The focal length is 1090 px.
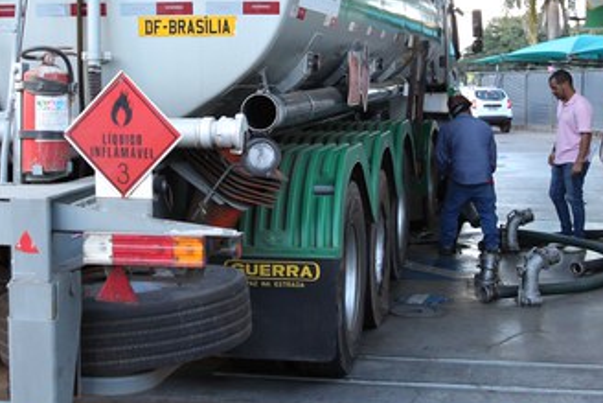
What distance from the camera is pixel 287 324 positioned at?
19.5 ft

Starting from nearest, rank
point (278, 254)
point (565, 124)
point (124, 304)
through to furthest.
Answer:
point (124, 304), point (278, 254), point (565, 124)

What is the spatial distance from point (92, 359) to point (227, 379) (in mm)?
2106

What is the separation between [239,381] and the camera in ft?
20.9

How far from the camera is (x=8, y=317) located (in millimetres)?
4290

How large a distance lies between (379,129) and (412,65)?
8.65ft

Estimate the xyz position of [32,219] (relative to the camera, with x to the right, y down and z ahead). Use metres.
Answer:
(-0.99, 0.07, 4.13)

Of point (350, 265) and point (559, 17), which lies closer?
point (350, 265)

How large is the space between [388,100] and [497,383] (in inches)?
166

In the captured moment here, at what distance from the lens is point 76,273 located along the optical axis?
429 cm

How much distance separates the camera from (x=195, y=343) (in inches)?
175

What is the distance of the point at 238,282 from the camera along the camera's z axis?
4698mm

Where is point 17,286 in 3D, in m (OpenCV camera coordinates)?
(-1.05, 0.31, 4.15)

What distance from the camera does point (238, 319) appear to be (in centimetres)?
466

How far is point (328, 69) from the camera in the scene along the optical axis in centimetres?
652

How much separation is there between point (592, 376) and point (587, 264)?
3.37 meters

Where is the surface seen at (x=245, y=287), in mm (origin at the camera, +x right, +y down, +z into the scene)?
(-240, 375, 4787)

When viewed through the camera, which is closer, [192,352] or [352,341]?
[192,352]

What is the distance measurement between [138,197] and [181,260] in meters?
0.33

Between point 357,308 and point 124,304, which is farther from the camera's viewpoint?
point 357,308

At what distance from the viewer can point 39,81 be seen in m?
4.54

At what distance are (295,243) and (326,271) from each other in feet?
0.74

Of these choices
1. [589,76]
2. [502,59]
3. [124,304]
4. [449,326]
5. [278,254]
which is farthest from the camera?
[589,76]
